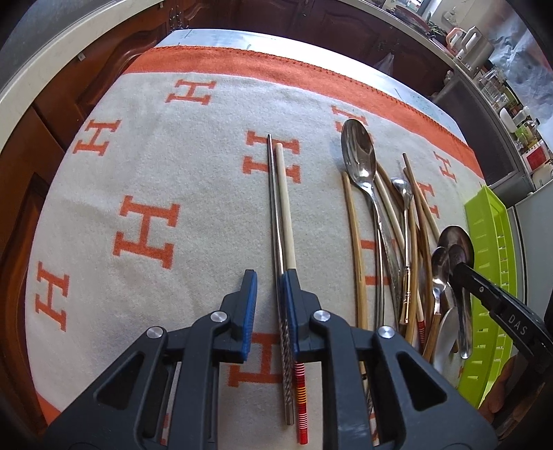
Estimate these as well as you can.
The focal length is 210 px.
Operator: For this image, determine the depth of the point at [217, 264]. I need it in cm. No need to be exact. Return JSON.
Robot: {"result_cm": 13}
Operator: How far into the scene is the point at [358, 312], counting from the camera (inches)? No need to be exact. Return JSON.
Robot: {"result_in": 5}
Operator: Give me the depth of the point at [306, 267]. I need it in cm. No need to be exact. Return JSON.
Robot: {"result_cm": 14}
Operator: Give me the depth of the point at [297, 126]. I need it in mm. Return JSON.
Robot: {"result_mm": 185}
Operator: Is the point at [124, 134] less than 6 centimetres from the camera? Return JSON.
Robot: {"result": false}
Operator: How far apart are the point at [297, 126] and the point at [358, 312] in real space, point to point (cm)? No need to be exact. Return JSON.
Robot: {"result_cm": 17}
